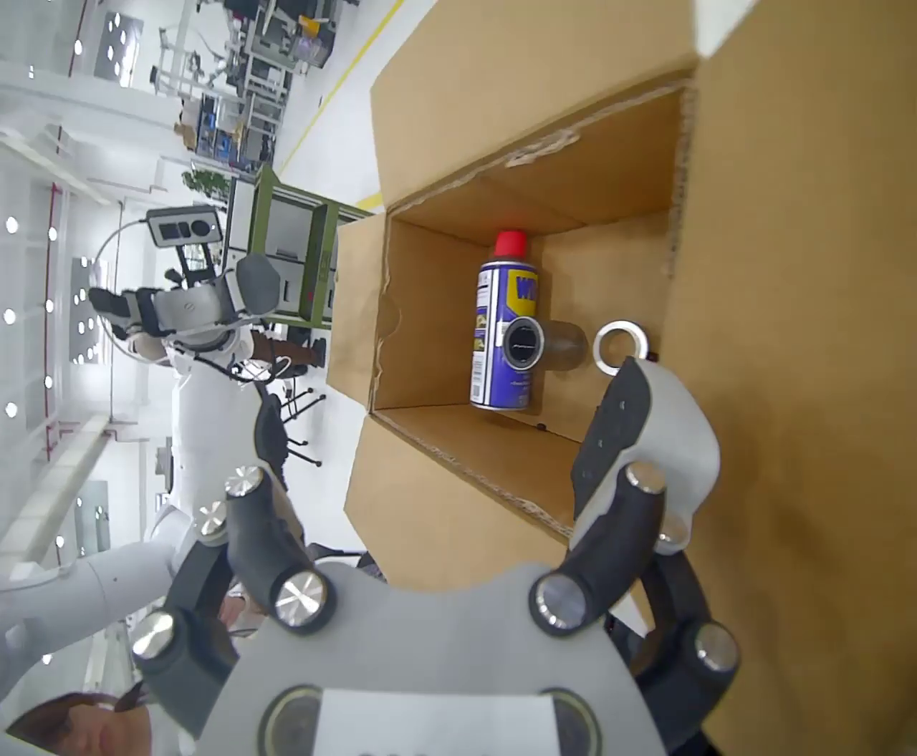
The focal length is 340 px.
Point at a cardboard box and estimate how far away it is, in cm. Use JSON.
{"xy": [731, 203], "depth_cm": 12.1}
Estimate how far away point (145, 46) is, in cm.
436.8
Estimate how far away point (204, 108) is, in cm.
483.3
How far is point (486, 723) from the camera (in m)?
0.044
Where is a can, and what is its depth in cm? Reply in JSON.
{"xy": [507, 284], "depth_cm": 35.0}
